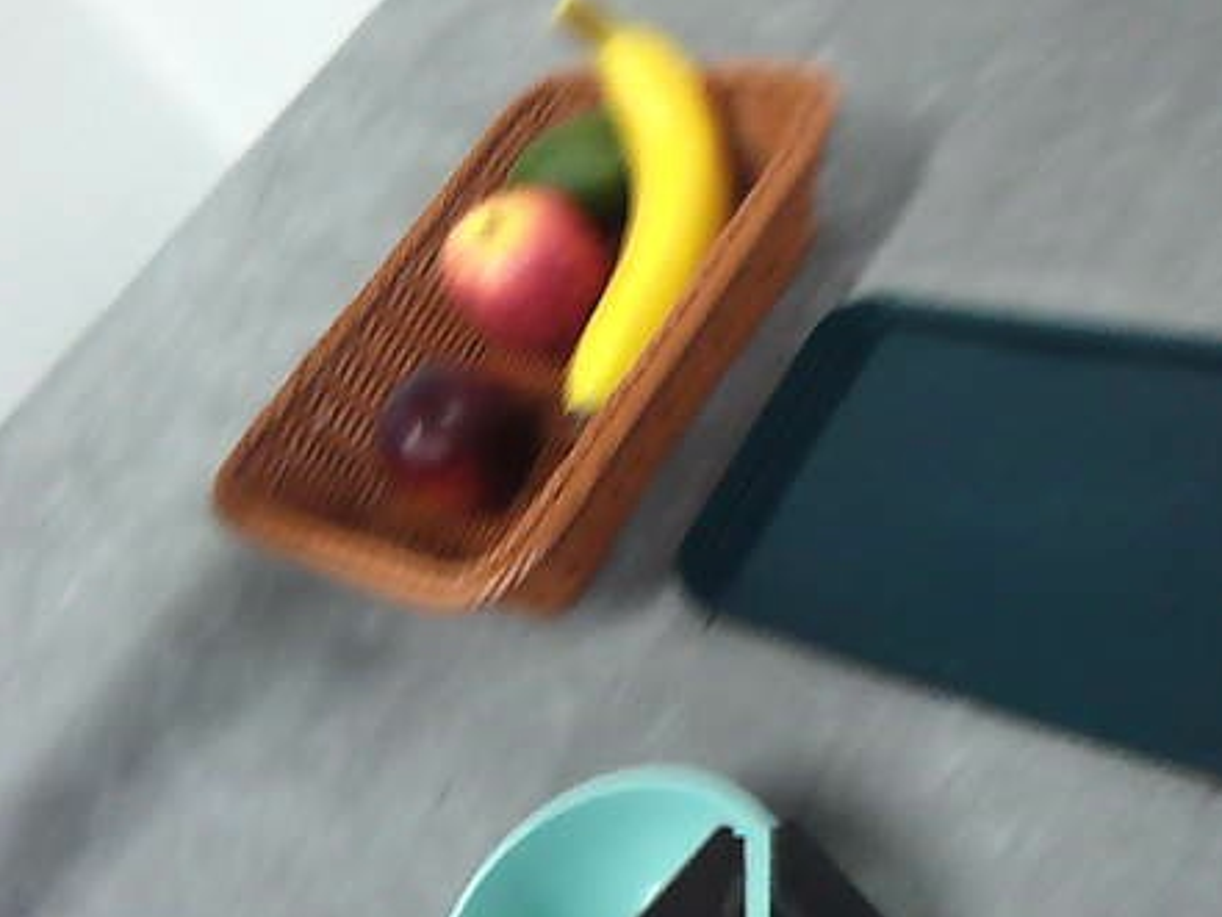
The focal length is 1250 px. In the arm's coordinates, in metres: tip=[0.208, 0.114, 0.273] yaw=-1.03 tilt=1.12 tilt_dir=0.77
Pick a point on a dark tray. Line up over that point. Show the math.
Dark tray: pixel (1134, 541)
Where the gripper would land: below the image
Offset right in the image ~ 0.035 m
Offset up in the image ~ 0.221 m
Image right, in the arm's axes = (cos(yaw), sin(yaw)) = (cos(-1.03), sin(-1.03)) = (0.515, -0.857)
Image up, in the arm's axes = (-sin(yaw), cos(yaw)) = (0.857, 0.515)
Move = offset right * image right + offset up * image up = 0.035 * (0.515, -0.857) + 0.221 * (0.857, 0.515) = (0.207, 0.084) m
Target = tip + move = (0.208, 0.114) + (0.207, 0.084) = (0.415, 0.198) m
Distance to move = sqrt(0.207**2 + 0.084**2) = 0.223 m
Lined up before the move (within 0.02 m)? 0.223 >= 0.02, so no
